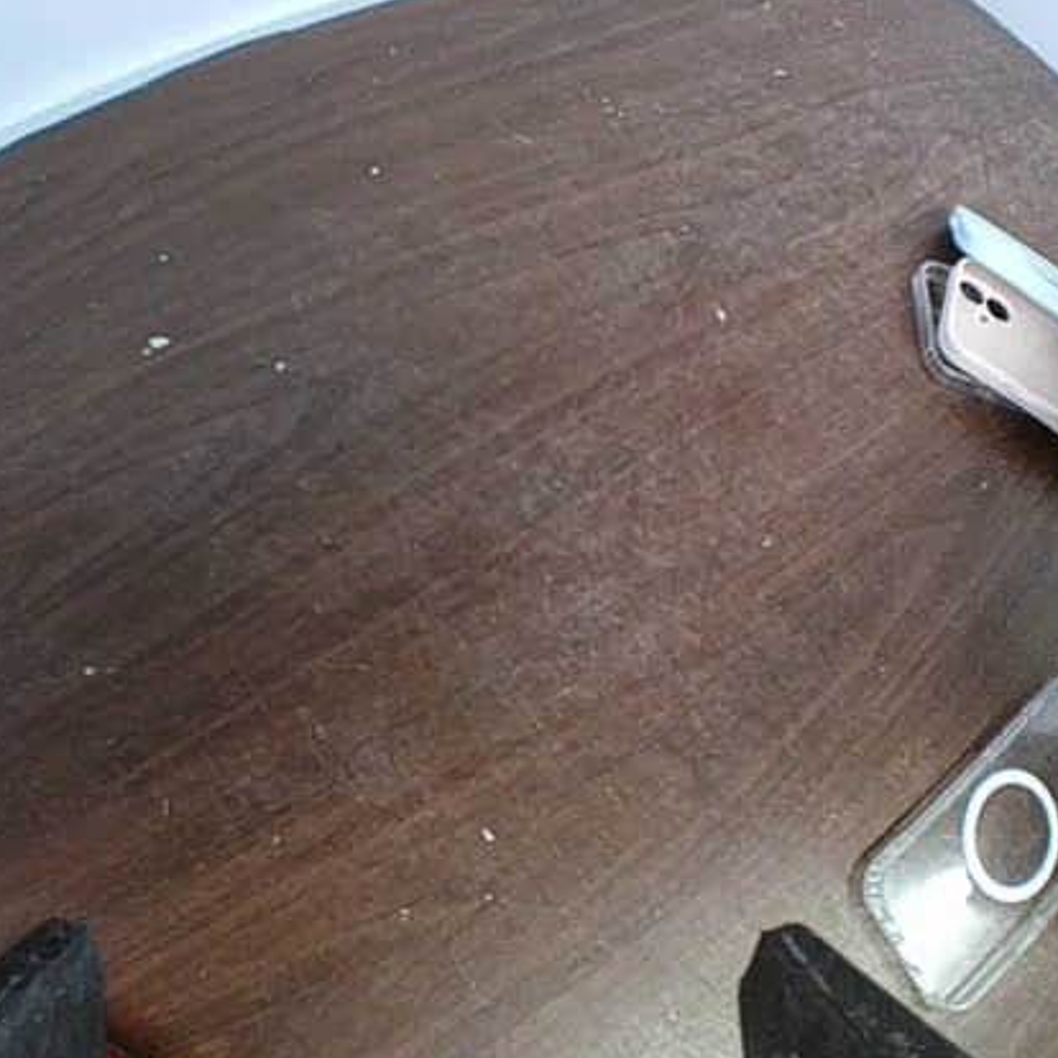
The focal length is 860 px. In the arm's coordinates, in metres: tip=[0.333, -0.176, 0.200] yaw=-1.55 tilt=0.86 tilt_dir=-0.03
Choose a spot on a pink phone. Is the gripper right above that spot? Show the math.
Pink phone: pixel (997, 333)
Spot straight below the gripper: (394, 936)
Error right in the picture ~ 0.302 m
Error up in the picture ~ 0.257 m
Picture right, in the arm's axes = (cos(yaw), sin(yaw)) = (cos(-1.55), sin(-1.55)) = (0.021, -1.000)
Picture up, in the arm's axes = (-sin(yaw), cos(yaw)) = (1.000, 0.021)
Move = error right * picture right + error up * picture up = 0.302 * (0.021, -1.000) + 0.257 * (1.000, 0.021) = (0.263, -0.297) m
Goal = tip + move = (0.333, -0.176) + (0.263, -0.297) = (0.596, -0.473) m
Distance to move = sqrt(0.263**2 + (-0.297)**2) = 0.397 m
Lined up (within 0.02 m)? 0.397 >= 0.02, so no
